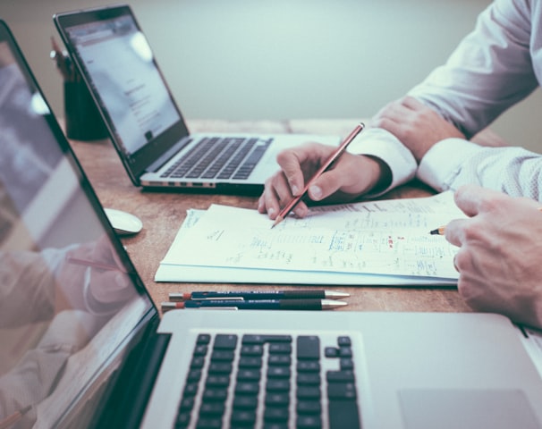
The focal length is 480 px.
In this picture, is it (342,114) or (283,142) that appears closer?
(283,142)

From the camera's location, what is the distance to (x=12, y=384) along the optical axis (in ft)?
1.06

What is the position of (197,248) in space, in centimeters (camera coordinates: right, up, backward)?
(-9, -4, -61)

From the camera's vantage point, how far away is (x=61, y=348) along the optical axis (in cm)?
36

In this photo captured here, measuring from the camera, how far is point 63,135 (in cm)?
42

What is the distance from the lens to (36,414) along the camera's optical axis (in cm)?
35

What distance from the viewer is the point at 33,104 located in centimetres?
40

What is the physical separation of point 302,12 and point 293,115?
0.40 m

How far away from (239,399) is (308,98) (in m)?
1.76

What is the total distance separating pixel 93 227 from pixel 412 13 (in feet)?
5.61

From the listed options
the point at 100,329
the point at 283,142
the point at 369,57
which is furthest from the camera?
the point at 369,57

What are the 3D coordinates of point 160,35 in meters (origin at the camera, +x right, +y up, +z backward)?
(-0.43, 0.70, -1.89)

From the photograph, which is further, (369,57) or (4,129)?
(369,57)

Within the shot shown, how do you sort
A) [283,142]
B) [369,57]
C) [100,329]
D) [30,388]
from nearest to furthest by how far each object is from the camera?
[30,388]
[100,329]
[283,142]
[369,57]

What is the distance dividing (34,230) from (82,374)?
0.39 feet

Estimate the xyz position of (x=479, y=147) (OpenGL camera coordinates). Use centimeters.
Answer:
(35, 11, -81)

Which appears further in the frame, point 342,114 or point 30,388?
point 342,114

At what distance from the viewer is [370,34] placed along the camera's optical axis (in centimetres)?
185

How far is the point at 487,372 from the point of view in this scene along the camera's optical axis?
0.39 m

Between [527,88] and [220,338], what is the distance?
1.02 meters

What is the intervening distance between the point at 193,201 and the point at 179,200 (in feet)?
0.08

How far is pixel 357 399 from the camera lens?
35 cm

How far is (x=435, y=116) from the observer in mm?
974
